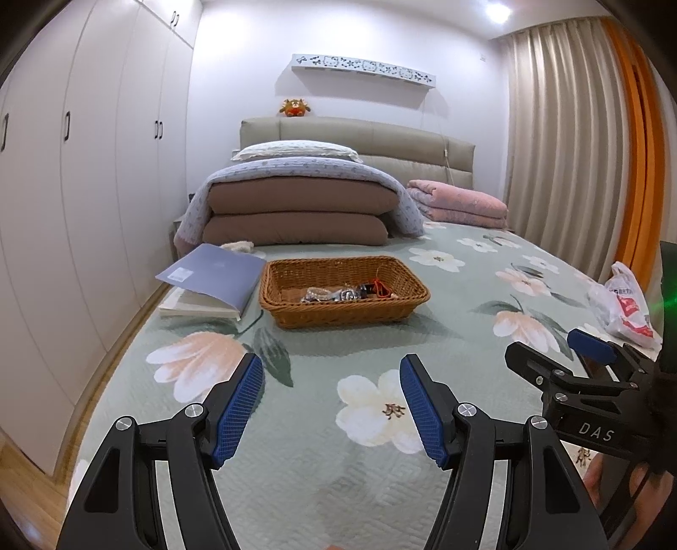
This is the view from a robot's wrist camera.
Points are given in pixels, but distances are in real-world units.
dist pixel (192, 386) to pixel (508, 334) ... 56 centimetres
shallower of pixel (194, 366) and pixel (508, 334) ... Pixel (194, 366)
camera-nearest of pixel (444, 287) and pixel (178, 381) ... Pixel (178, 381)
distance camera to pixel (530, 133) ... 146 centimetres
foreground pick, pixel (192, 386) vs pixel (345, 307) ... Pixel (192, 386)
